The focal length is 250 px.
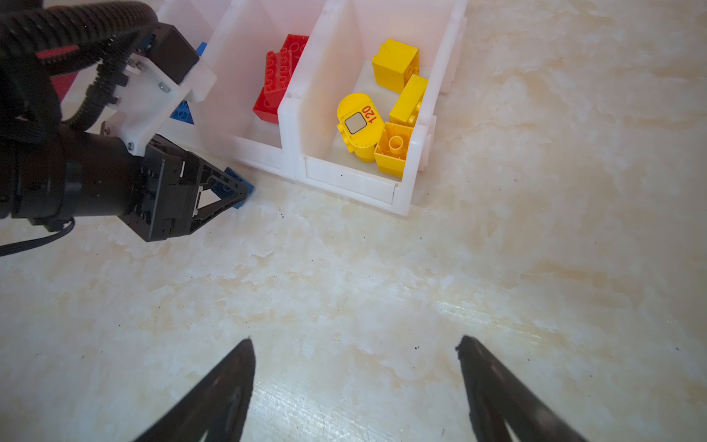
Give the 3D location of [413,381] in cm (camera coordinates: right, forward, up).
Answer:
(5.1, 21.1, -13.2)

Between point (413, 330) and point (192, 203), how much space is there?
21.8 cm

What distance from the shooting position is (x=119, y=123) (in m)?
0.17

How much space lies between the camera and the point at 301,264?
0.26 meters

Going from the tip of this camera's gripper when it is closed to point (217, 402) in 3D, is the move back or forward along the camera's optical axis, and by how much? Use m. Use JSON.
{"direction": "back", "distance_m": 0.021}

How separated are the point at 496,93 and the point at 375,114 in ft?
0.43

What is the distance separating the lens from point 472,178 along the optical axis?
24.4 centimetres

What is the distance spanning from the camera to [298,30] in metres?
0.32

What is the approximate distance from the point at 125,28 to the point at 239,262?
0.21 m

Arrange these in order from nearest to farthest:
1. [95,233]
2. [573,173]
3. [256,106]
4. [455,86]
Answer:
[573,173]
[455,86]
[256,106]
[95,233]

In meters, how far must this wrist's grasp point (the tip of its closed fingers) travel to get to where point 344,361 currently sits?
0.15

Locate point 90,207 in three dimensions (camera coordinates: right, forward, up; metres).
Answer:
(-0.176, 0.164, 0.005)

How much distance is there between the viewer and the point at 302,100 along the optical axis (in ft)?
0.71

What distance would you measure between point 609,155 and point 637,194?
1.47 inches

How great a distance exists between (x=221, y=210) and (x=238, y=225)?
49mm

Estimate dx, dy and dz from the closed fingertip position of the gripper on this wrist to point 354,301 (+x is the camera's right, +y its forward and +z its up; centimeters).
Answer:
(0.0, 14.5, -2.8)

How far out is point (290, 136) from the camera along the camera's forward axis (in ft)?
0.76

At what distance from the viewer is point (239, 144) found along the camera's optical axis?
269 millimetres

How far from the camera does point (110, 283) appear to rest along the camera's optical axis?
314 mm

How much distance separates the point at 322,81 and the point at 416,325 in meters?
0.23

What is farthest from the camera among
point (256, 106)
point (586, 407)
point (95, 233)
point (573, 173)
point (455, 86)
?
point (95, 233)

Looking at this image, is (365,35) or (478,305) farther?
(365,35)

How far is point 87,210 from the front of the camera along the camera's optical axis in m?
0.16

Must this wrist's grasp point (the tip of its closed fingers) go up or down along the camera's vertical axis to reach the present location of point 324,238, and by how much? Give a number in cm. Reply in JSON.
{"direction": "up", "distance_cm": 2.7}

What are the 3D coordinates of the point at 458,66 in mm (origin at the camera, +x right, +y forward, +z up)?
(118, 280, 157)

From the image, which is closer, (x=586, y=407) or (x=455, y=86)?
(x=586, y=407)
